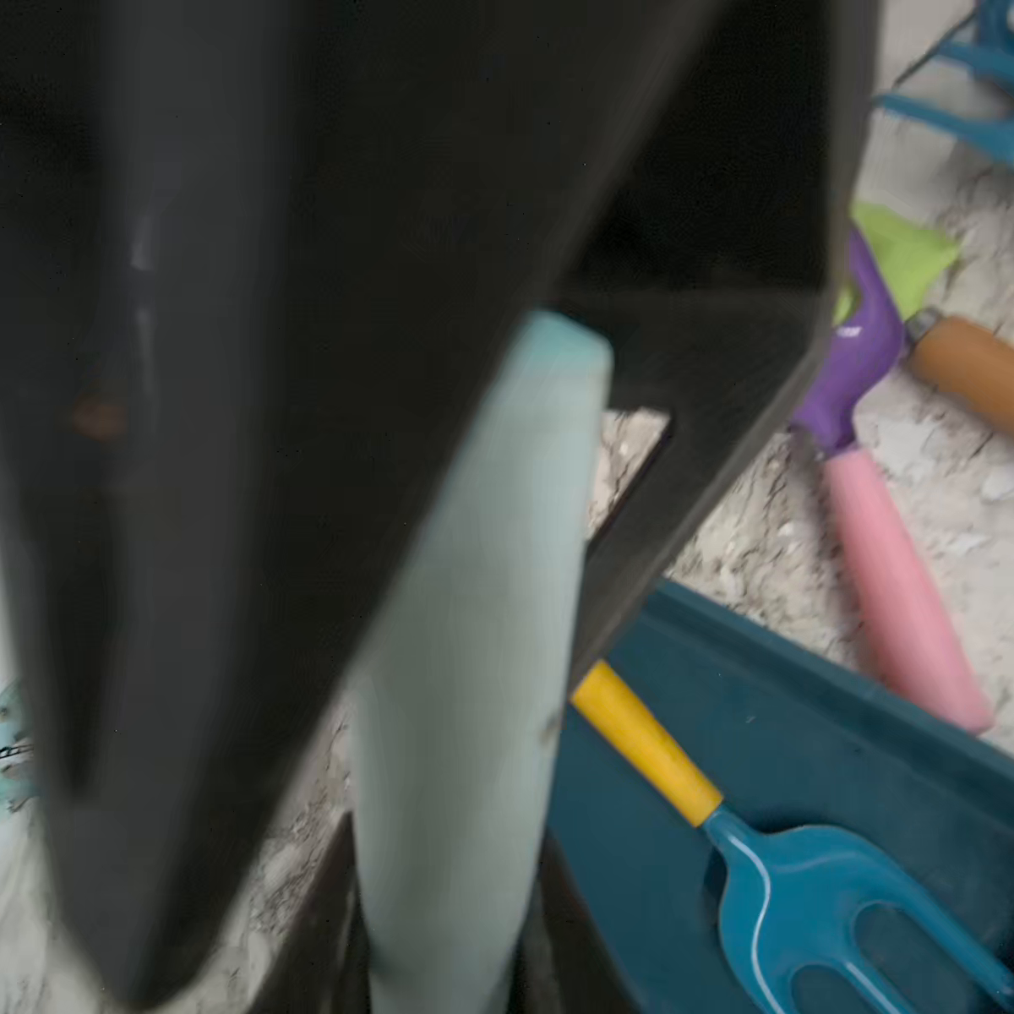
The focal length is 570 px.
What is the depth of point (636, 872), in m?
0.249
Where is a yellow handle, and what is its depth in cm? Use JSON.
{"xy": [613, 709], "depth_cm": 25.3}
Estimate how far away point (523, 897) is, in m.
0.068
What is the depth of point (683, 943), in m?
0.236
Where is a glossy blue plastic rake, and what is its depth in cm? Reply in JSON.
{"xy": [805, 874], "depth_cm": 21.6}
